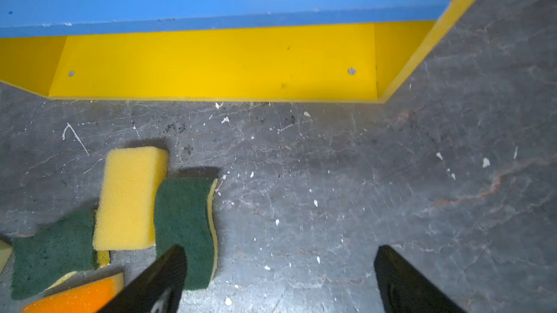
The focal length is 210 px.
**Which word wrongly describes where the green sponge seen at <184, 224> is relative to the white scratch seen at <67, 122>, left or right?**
left

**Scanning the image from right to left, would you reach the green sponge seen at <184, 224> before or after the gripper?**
after

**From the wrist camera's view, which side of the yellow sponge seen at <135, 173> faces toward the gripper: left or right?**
right

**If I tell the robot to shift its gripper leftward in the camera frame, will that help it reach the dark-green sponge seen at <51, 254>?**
yes

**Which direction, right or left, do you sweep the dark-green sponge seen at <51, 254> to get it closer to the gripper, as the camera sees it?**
right

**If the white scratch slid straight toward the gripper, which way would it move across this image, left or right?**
right

